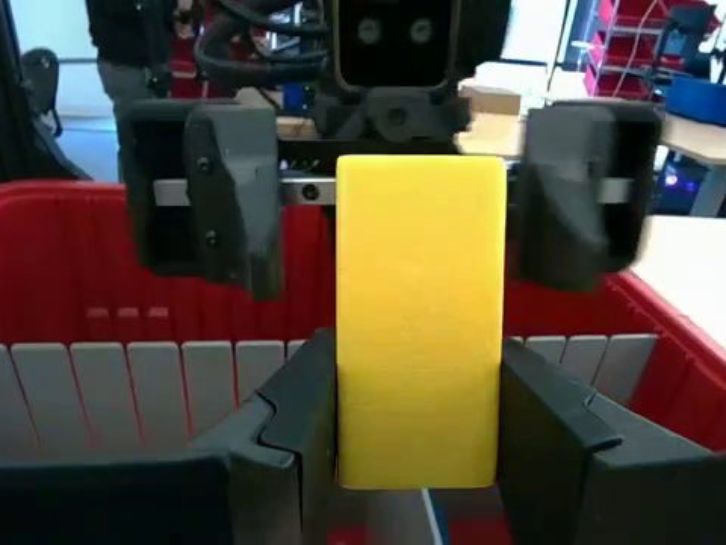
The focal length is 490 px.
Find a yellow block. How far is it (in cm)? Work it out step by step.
Location: (421, 203)
Edge pixels: (419, 487), (422, 157)
Size in pixels = sqrt((422 - 419)^2 + (487 - 157)^2) = 330 px
True size ≈ 6.0 cm
Distance from the camera = focal length * true size / size in pixels = 490 * 6.0 / 330 = 8.9 cm
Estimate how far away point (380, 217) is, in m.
0.086
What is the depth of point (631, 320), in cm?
37.5
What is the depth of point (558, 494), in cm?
6.8
